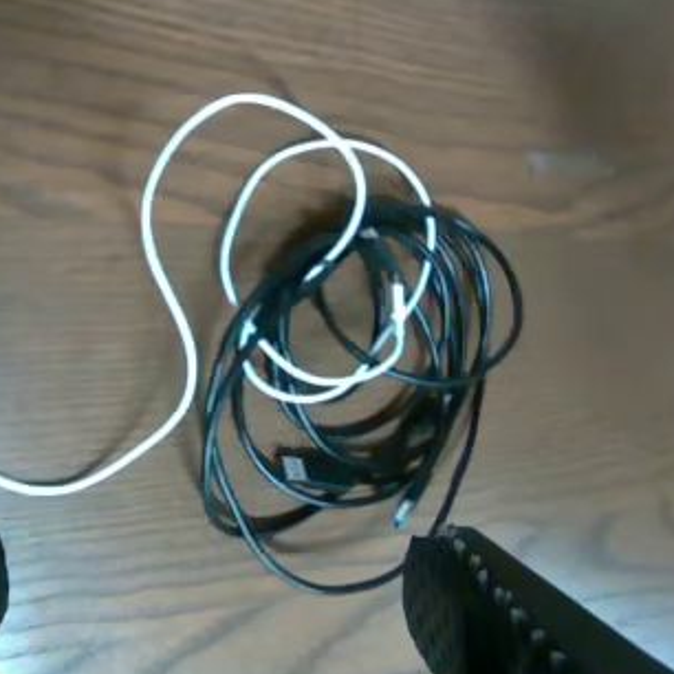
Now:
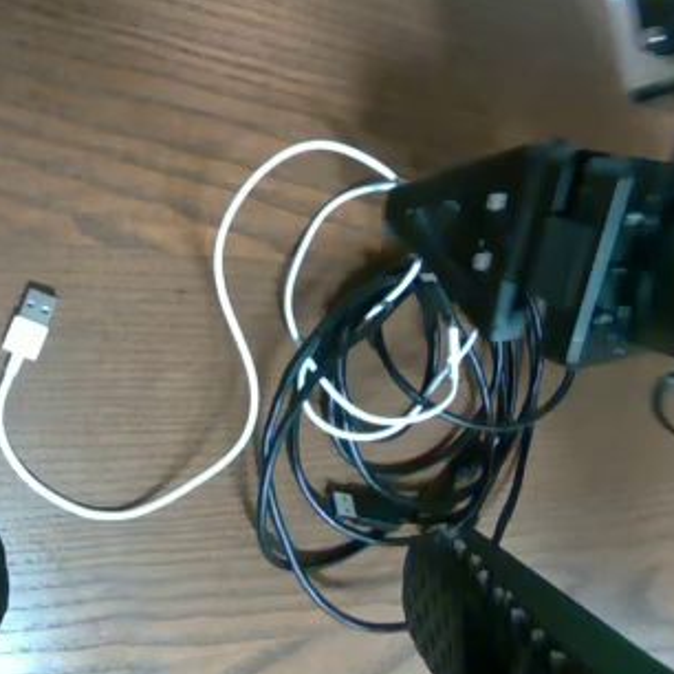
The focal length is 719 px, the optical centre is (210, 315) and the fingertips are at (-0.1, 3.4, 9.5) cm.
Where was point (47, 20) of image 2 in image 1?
out of view
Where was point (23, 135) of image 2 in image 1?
out of view
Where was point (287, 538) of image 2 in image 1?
[237, 507]
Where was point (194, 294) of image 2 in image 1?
[124, 261]
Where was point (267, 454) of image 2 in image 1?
[209, 421]
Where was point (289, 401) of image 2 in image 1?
[230, 368]
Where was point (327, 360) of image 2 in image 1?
[267, 323]
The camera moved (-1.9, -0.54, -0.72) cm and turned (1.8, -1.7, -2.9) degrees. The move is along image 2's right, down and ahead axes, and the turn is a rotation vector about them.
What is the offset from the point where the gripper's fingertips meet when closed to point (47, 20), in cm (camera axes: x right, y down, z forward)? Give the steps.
Same point in image 1: out of view, so can't triangulate
Estimated depth ≈ 28.3 cm
Right of the camera = (x − centre x) × depth ÷ focal length = (47 − 210) × 28.3 ÷ 719 = -6.4 cm
Down from the camera = (y − centre y) × depth ÷ focal length = (20 − 315) × 28.3 ÷ 719 = -11.6 cm
From the fingertips = (right, down, depth) − fingertips = (-6.4, -11.6, 28.3) − (-0.1, 3.4, 9.5) = (-6.3, -15.0, 18.8) cm
Between the fingers? no
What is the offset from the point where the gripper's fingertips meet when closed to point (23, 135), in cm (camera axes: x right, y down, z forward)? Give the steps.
Same point in image 1: out of view, so can't triangulate
Estimated depth ≈ 28.0 cm
Right of the camera = (x − centre x) × depth ÷ focal length = (23 − 210) × 28.0 ÷ 719 = -7.3 cm
Down from the camera = (y − centre y) × depth ÷ focal length = (135 − 315) × 28.0 ÷ 719 = -7.0 cm
From the fingertips = (right, down, depth) − fingertips = (-7.3, -7.0, 28.0) − (-0.1, 3.4, 9.5) = (-7.2, -10.4, 18.5) cm
Between the fingers? no
